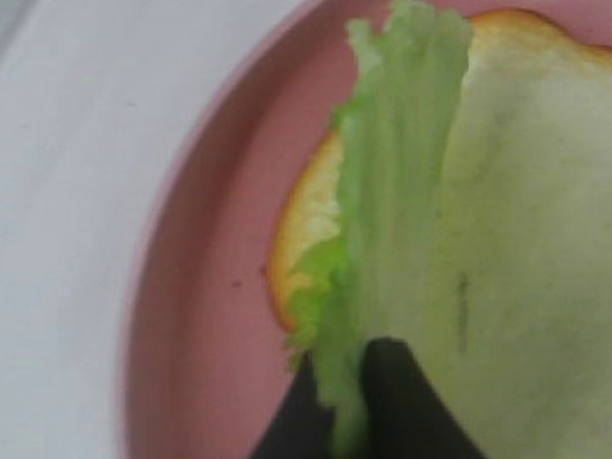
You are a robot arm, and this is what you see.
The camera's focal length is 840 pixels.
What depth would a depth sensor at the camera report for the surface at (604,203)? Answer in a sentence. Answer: It's 18.4 cm away.
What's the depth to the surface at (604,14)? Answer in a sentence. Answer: I'd estimate 20.4 cm.
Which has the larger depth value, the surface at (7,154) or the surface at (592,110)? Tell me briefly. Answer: Probably the surface at (7,154).
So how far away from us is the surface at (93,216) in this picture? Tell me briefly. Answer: Roughly 23.4 cm from the viewpoint.
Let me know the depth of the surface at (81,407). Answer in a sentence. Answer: Its depth is about 23.0 cm.
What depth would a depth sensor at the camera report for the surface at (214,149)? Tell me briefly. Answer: Somewhere near 20.2 cm.
